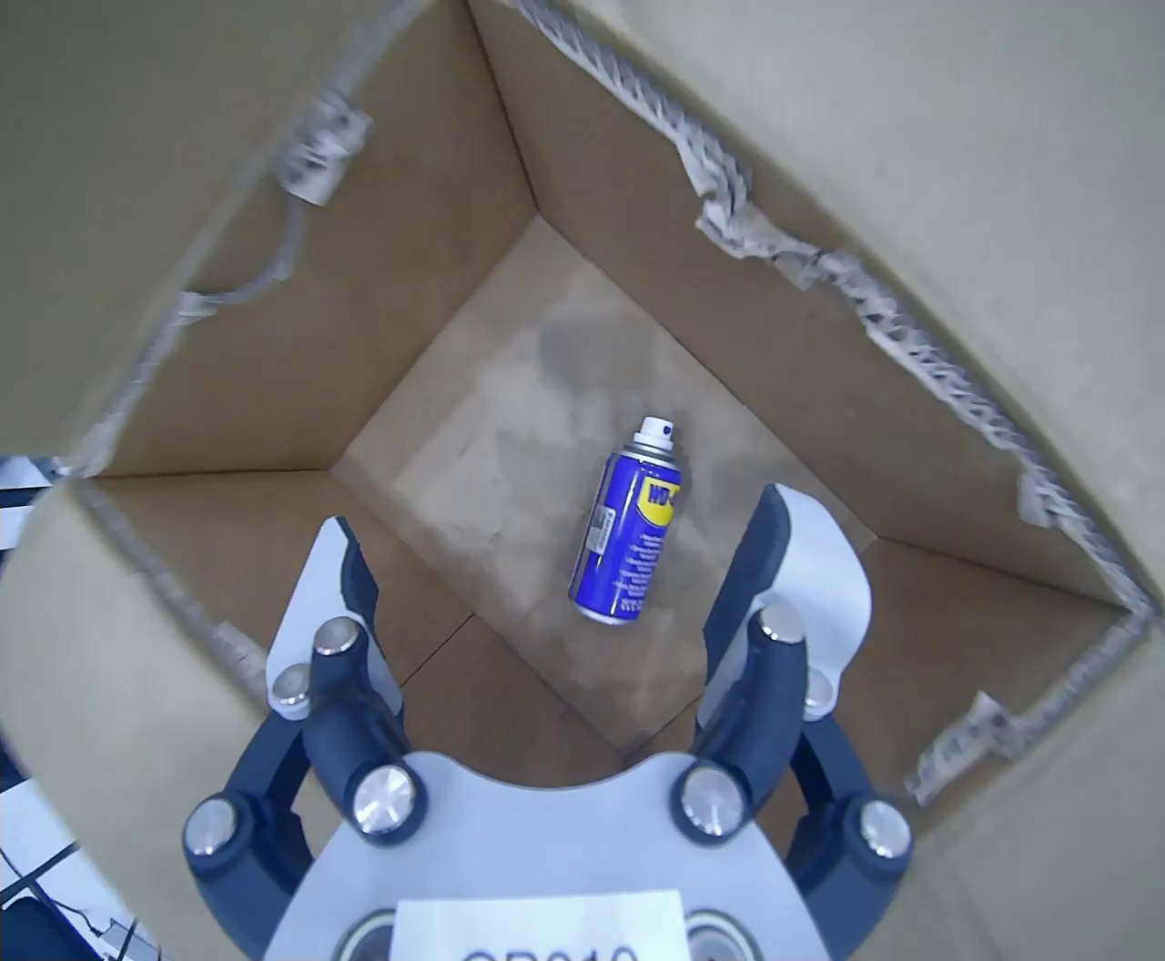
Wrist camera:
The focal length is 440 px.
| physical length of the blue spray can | 0.116 metres |
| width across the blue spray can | 0.043 metres |
